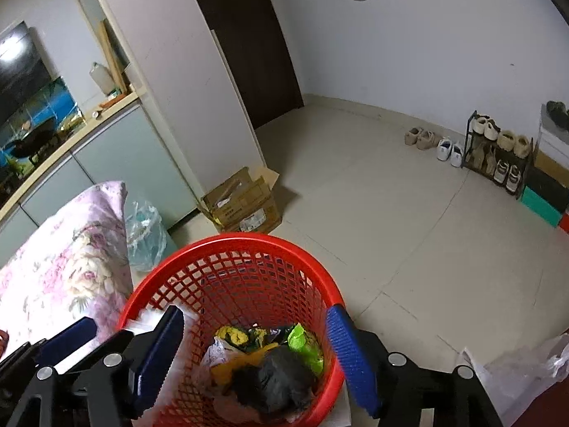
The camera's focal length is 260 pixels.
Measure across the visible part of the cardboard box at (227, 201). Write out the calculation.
True size ≈ 32.2 cm
Endpoints: (199, 203), (273, 199)
Apparent size = √((273 − 199)² + (203 − 199)²) = 74 px
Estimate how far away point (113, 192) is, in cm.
48.7
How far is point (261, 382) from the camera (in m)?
0.245
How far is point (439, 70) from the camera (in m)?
0.909
